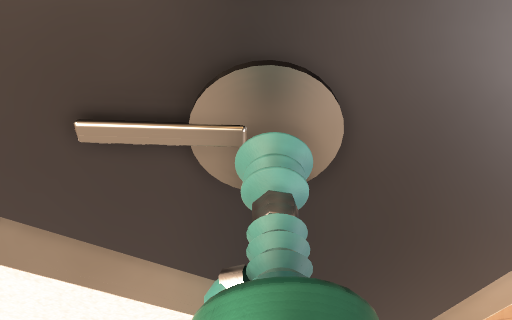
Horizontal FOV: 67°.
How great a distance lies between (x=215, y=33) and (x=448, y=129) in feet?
0.322

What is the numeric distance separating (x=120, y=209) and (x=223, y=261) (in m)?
0.061

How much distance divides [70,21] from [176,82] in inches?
1.51

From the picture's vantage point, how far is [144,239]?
0.644 ft

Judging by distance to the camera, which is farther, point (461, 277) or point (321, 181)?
point (461, 277)

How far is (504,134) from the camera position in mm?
157

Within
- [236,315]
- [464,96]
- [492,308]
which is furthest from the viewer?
[492,308]

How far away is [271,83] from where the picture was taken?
0.449 feet

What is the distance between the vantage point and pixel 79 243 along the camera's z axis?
0.202m

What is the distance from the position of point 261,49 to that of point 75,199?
11.0cm

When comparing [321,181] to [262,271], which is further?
[321,181]

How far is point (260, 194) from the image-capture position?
0.111m

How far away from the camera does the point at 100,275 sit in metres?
0.220

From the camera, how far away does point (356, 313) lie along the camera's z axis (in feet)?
0.224

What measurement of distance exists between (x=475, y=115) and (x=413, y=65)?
1.43 inches

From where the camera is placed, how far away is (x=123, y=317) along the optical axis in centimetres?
27.7

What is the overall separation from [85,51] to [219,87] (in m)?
0.047

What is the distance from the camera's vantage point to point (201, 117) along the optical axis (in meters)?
0.145

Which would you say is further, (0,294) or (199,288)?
(0,294)

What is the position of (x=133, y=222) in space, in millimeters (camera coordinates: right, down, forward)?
(-59, 30, 188)

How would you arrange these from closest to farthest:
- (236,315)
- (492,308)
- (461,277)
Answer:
(236,315)
(461,277)
(492,308)

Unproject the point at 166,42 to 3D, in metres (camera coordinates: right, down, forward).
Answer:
(-0.030, -0.039, 0.131)

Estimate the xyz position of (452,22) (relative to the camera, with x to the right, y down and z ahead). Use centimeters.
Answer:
(6.4, -4.5, 12.8)
